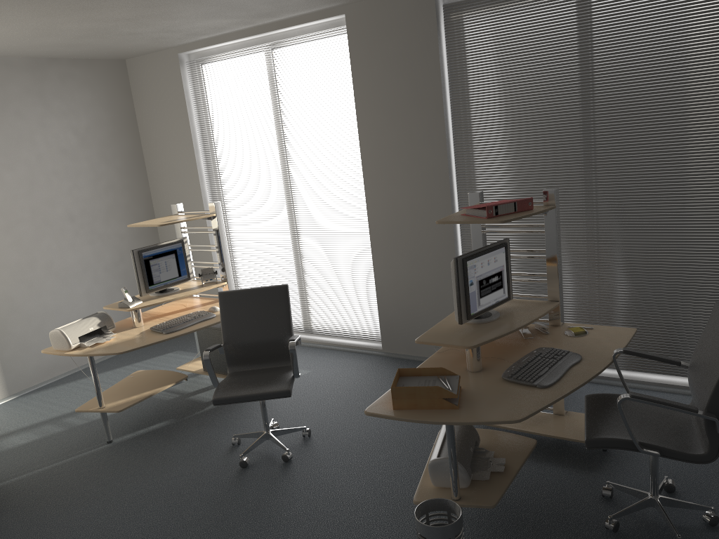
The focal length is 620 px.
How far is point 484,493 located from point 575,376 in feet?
2.38

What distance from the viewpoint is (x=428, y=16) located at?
15.2 ft

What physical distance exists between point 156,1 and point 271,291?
6.76 feet

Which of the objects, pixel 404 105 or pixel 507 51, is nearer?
pixel 507 51

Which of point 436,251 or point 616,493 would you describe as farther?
point 436,251

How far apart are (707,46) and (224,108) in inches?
167

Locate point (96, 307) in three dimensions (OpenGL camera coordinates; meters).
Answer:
(-2.68, -0.38, -6.35)

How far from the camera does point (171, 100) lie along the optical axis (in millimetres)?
6320

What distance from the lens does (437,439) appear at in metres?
3.25

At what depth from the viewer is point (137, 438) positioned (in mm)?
4589

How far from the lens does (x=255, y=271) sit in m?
6.39

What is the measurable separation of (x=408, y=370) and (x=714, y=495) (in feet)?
5.64

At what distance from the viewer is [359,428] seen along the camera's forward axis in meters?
4.35

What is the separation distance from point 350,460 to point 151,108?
4.42 metres

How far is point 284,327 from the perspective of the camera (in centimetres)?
424

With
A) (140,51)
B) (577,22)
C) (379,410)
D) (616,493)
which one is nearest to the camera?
(379,410)

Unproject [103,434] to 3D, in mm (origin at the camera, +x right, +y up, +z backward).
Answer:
(-1937, -1251, -4712)

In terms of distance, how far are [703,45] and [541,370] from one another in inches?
91.2

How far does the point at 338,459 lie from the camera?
13.0ft

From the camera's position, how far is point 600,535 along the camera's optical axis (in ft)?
9.89

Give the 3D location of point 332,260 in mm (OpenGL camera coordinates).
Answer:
(-258, 84, -5947)

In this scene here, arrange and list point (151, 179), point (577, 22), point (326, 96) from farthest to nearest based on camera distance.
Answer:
point (151, 179) → point (326, 96) → point (577, 22)

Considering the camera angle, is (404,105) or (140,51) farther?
(140,51)
